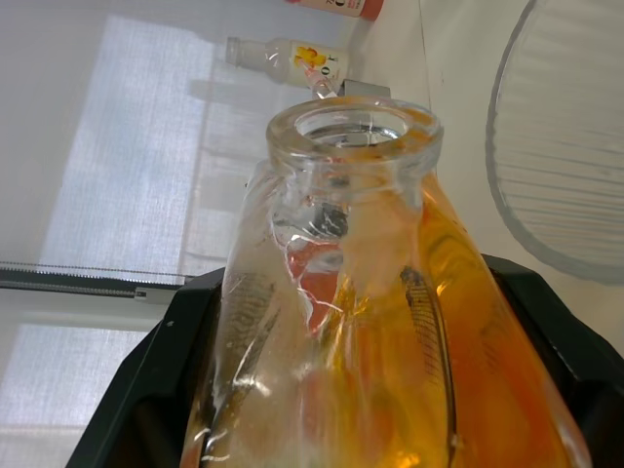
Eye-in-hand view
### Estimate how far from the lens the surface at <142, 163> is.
About 720 mm.

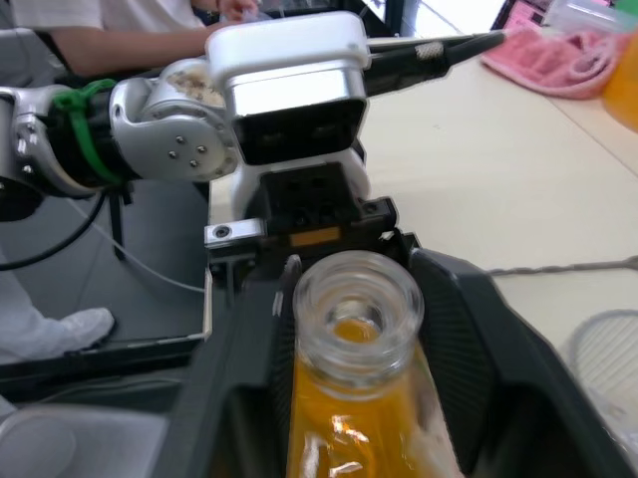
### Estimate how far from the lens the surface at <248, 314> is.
About 67 mm.

